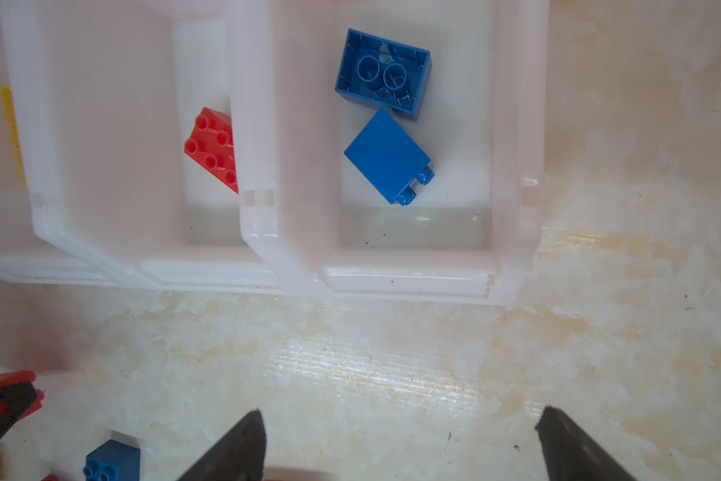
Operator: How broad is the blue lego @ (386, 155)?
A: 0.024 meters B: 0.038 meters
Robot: B
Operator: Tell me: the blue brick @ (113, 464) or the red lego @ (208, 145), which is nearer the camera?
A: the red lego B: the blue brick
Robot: A
